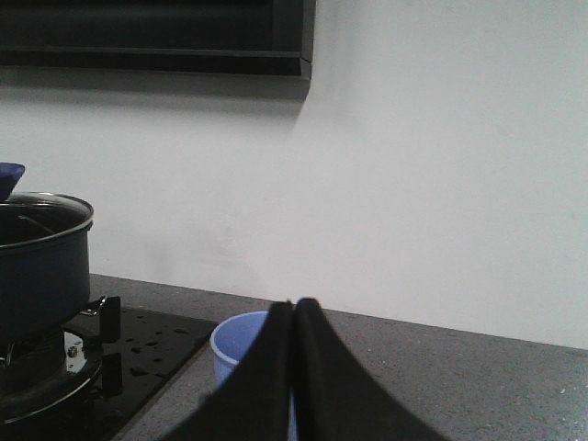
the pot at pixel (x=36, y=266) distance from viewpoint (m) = 0.364
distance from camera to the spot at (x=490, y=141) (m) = 0.540
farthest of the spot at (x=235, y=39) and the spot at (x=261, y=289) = spot at (x=261, y=289)
